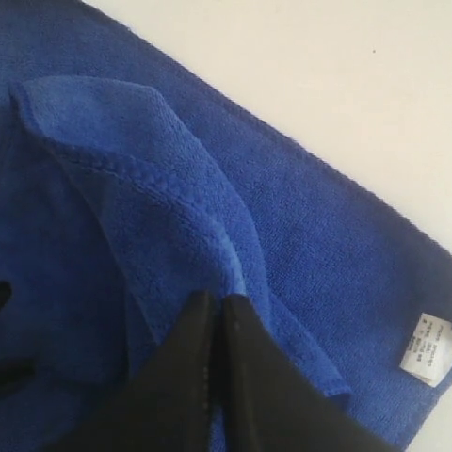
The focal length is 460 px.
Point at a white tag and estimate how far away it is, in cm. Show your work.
Location: (434, 348)
Opposite edges: (416, 376), (448, 321)
Span in pixels = sqrt((448 - 416)^2 + (376 - 321)^2) = 64 px
Real span ≈ 2.8 cm
Distance = focal length * real span / span in pixels = 460 * 2.8 / 64 = 20.1 cm
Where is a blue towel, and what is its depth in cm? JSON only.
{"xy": [51, 174], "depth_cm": 20.3}
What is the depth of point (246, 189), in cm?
22.0
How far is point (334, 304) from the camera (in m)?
0.213
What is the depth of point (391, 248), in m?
0.217
